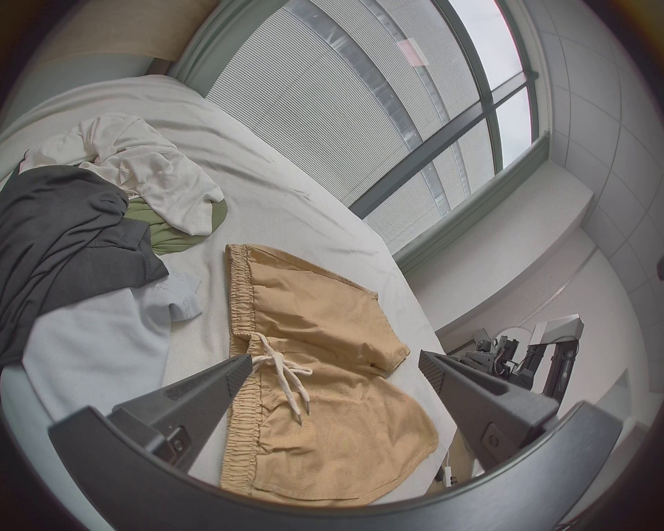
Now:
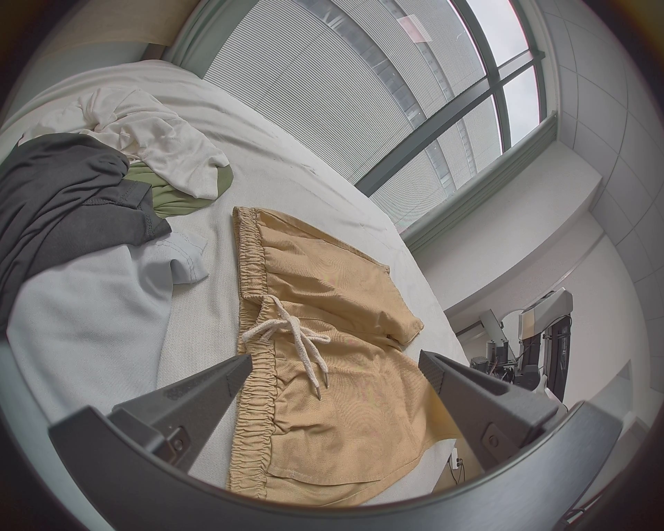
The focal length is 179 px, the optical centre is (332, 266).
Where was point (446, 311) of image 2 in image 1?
[438, 331]
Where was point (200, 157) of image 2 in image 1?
[196, 193]
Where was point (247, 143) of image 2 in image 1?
[243, 171]
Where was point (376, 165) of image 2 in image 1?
[370, 188]
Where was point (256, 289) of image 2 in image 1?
[245, 326]
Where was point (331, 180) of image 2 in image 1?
[325, 204]
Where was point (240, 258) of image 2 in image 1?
[231, 296]
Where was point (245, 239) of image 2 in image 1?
[235, 279]
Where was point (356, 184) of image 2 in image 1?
[351, 205]
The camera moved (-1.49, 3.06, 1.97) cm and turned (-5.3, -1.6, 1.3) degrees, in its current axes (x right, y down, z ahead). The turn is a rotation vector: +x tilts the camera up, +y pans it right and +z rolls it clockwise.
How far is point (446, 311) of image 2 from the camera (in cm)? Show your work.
Same point in image 1: (438, 331)
Lens distortion: too large to triangulate
Estimated depth ~ 177.7 cm
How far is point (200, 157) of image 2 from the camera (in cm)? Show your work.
Same point in image 1: (196, 193)
Lens distortion: too large to triangulate
Estimated depth ~ 20.2 cm
